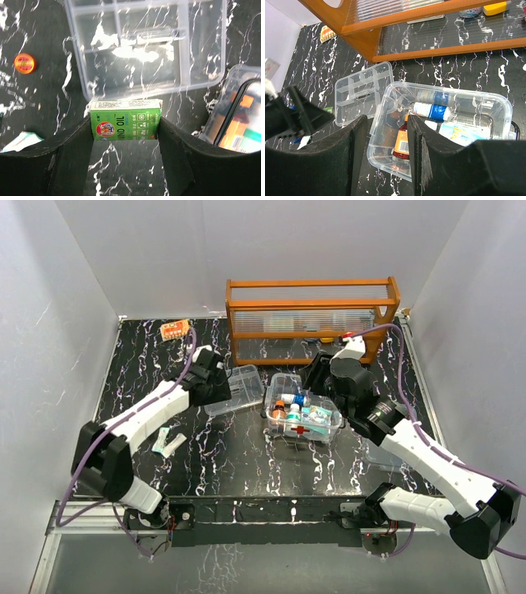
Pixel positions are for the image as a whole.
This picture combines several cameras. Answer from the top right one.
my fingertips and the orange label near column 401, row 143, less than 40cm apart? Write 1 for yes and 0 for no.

1

